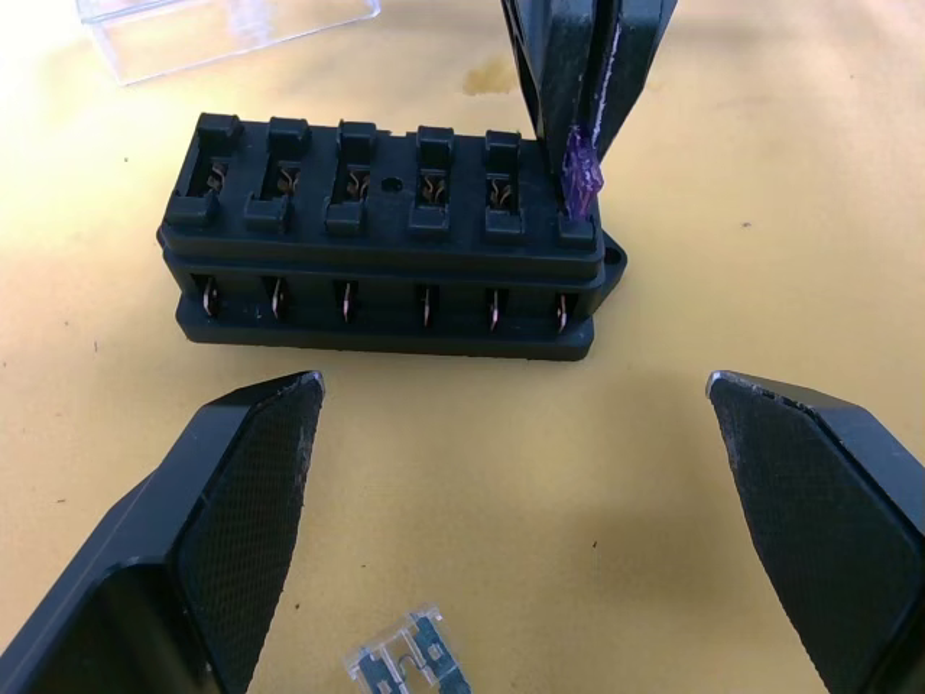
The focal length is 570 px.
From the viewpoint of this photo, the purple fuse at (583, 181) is 0.11 meters away.
